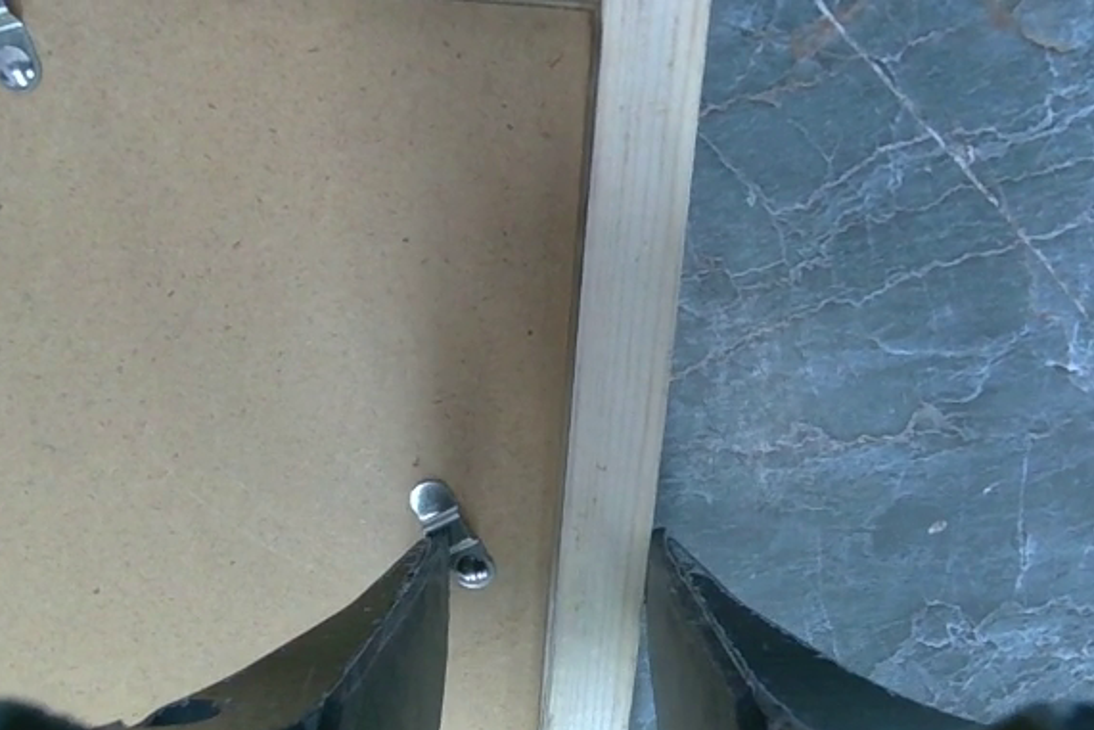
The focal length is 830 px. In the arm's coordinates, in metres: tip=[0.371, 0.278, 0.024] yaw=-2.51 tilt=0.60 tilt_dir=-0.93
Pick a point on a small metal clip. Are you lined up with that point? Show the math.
Small metal clip: at (433, 502)
Going straight down, the gripper lands at: (548, 555)
Offset right in the picture ~ -0.021 m
Offset up in the picture ~ 0.009 m
Picture right, in the arm's axes = (cos(yaw), sin(yaw)) = (cos(-2.51), sin(-2.51)) = (-0.807, -0.590)
Picture up, in the arm's axes = (-sin(yaw), cos(yaw)) = (0.590, -0.807)
Move = offset right * picture right + offset up * picture up = -0.021 * (-0.807, -0.590) + 0.009 * (0.590, -0.807) = (0.022, 0.005) m
Target = tip + move = (0.371, 0.278) + (0.022, 0.005) = (0.393, 0.283) m
Length of the move = sqrt(0.022**2 + 0.005**2) = 0.023 m
Lined up (within 0.02 m)? 0.023 >= 0.02, so no
